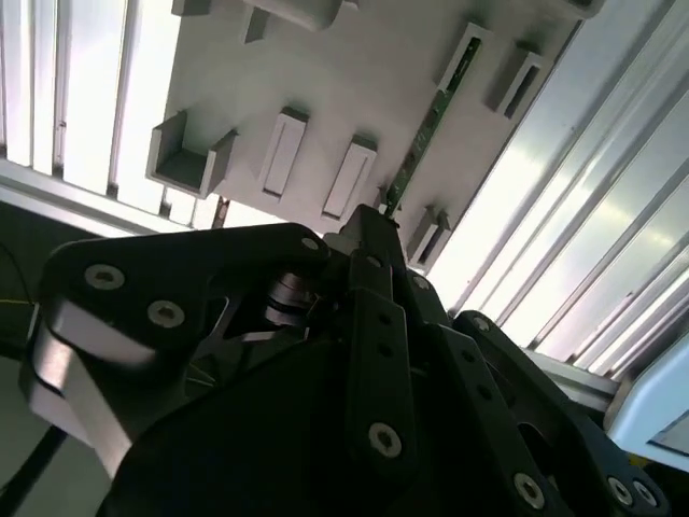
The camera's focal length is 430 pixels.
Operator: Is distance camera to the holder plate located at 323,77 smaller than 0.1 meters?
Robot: no
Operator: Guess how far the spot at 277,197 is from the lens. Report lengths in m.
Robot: ~0.286 meters
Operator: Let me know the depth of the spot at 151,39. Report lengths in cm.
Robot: ~25.6 centimeters
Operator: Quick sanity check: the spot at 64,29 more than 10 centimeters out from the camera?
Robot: yes
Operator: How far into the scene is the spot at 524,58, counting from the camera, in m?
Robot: ~0.225 meters
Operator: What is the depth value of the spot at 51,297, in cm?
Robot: ~6.9 centimeters
